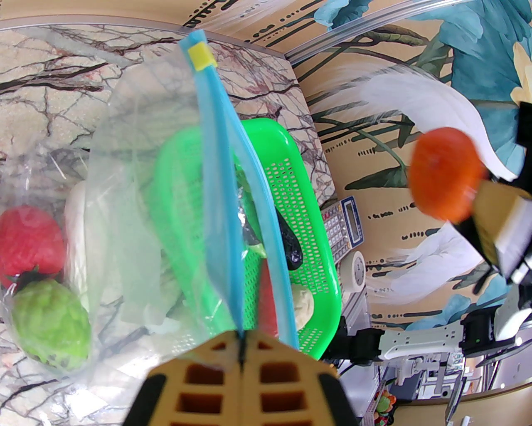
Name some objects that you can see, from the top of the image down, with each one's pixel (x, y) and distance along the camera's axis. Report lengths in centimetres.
1. calculator: [341, 219]; 69.1 cm
2. red tomato: [31, 239]; 17.4 cm
3. black eggplant: [293, 252]; 43.5 cm
4. white tape roll: [352, 268]; 67.2 cm
5. red tomato: [267, 318]; 41.2 cm
6. green custard apple: [384, 403]; 101.0 cm

